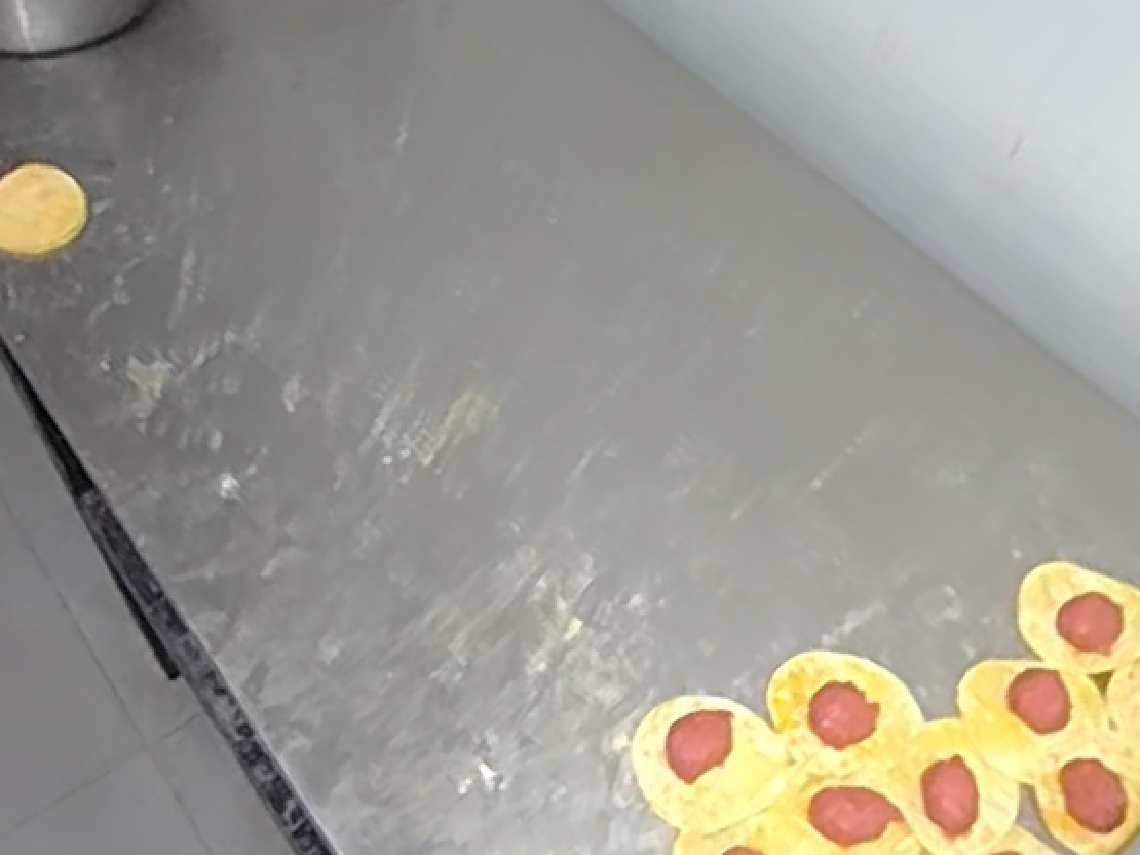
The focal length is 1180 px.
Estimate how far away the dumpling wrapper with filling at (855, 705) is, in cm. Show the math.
Endpoints: (766, 710), (922, 711)
Real span ≈ 9.1 cm
Apparent span = sqrt((922 - 766)^2 + (711 - 710)^2) = 156 px
Depth = focal length * real span / apparent span = 1180 * 9.1 / 156 = 68.8 cm
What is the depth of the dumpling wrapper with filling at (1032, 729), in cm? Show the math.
Endpoints: (961, 718), (1107, 719)
Real span ≈ 8.5 cm
Apparent span = sqrt((1107 - 961)^2 + (719 - 718)^2) = 146 px
Depth = focal length * real span / apparent span = 1180 * 8.5 / 146 = 68.7 cm
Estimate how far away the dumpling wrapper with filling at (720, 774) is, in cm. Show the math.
Endpoints: (630, 764), (792, 764)
Real span ≈ 9.1 cm
Apparent span = 792 - 630 = 162 px
Depth = focal length * real span / apparent span = 1180 * 9.1 / 162 = 66.3 cm
